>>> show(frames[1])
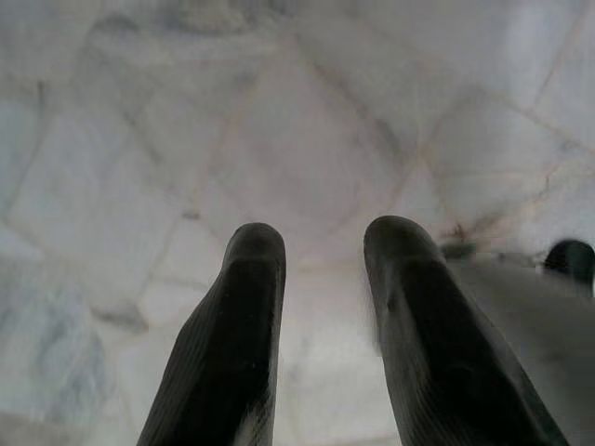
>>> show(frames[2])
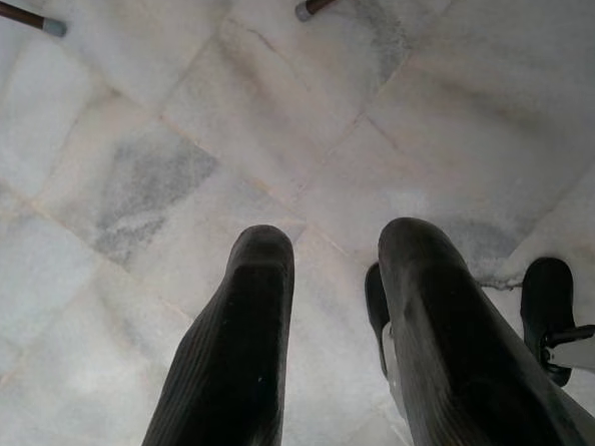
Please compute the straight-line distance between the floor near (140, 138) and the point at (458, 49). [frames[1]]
~21.9 inches

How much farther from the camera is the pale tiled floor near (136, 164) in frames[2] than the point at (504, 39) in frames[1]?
4.0 inches

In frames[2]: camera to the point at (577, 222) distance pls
~23.9 inches

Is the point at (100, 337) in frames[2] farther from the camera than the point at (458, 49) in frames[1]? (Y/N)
Y

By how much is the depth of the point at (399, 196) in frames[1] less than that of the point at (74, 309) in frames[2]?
3.7 inches

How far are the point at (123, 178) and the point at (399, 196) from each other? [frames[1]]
~19.2 inches

